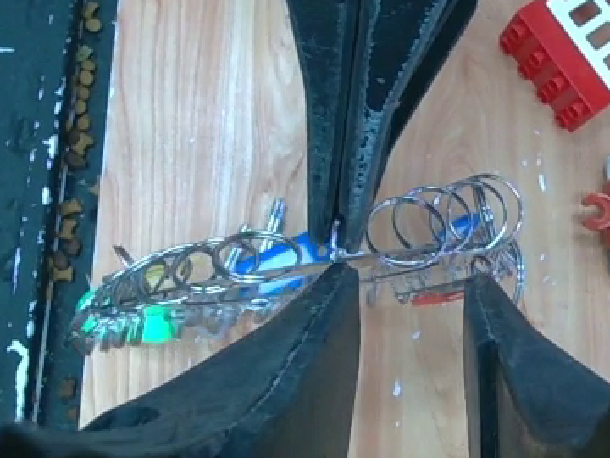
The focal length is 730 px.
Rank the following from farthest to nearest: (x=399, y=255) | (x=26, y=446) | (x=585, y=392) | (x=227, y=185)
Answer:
(x=227, y=185)
(x=399, y=255)
(x=585, y=392)
(x=26, y=446)

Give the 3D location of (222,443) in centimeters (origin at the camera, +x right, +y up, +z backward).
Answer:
(-0.7, -2.0, -7.0)

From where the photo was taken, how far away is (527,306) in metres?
0.35

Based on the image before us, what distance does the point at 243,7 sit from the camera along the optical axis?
1.204 feet

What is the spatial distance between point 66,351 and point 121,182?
0.263ft

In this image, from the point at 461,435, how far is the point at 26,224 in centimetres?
21.8

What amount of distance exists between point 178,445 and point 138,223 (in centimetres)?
29.1

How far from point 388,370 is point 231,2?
195 millimetres

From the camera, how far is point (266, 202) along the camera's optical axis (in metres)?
0.35

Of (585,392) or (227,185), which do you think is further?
(227,185)

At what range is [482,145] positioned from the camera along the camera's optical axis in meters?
0.36

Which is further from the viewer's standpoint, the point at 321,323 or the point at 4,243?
the point at 4,243

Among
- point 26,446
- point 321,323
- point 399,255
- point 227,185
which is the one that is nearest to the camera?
point 26,446

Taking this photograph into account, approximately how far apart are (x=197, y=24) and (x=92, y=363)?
6.47 inches

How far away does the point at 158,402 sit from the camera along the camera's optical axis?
9.0cm

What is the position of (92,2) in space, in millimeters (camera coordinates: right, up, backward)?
(-100, 110, -370)

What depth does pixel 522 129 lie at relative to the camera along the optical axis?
0.36 meters

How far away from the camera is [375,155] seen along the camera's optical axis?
6.32 inches

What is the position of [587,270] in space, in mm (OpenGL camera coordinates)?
(143, -21, -351)

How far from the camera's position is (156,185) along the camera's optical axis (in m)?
0.35

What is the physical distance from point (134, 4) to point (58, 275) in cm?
13.3

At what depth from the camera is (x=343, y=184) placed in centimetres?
16.6

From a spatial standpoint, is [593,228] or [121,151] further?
[121,151]
